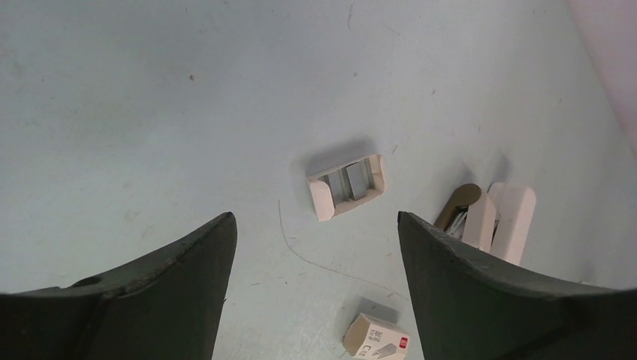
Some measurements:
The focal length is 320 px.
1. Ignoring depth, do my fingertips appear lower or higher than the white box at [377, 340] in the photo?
higher
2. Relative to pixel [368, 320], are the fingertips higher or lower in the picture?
higher
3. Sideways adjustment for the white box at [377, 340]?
0.046 metres to the right
